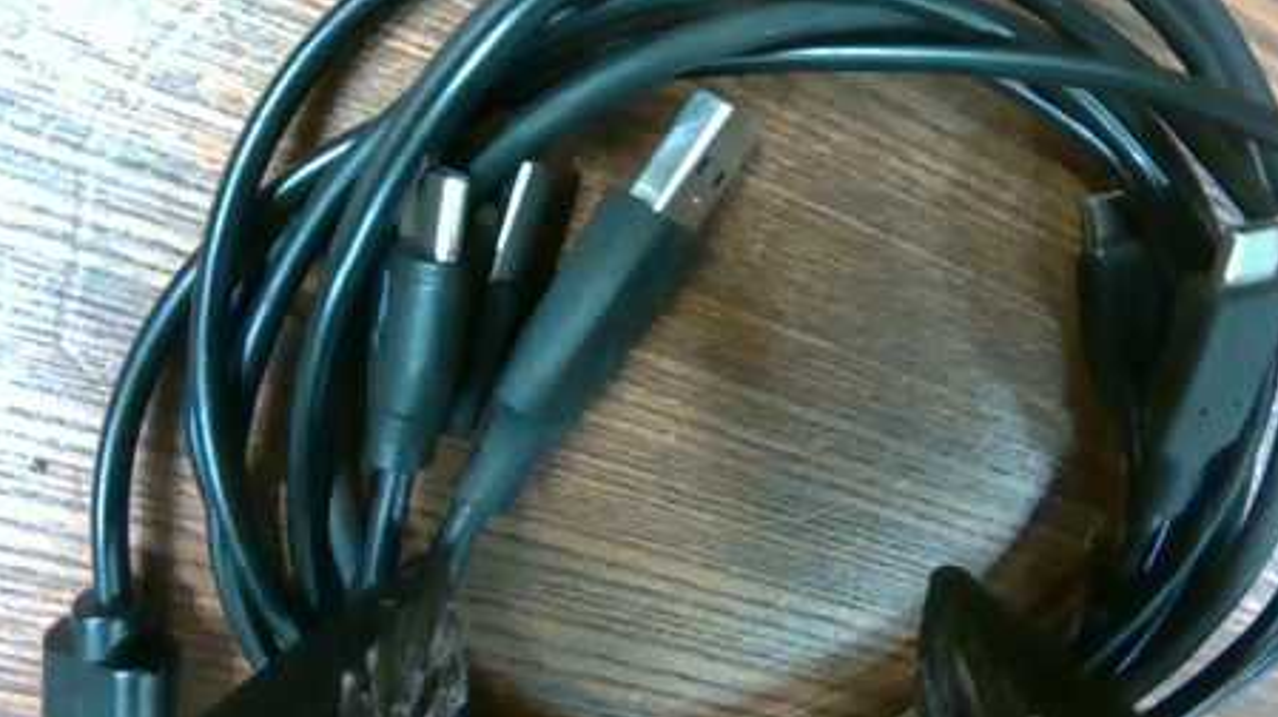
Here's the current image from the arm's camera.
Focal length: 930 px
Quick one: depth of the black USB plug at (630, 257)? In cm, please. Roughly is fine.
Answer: Approximately 9 centimeters.
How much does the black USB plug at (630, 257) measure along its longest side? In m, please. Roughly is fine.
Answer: I'd say 0.05 meters.
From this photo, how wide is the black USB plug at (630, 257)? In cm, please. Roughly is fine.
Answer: My estimate is 1 centimeter.
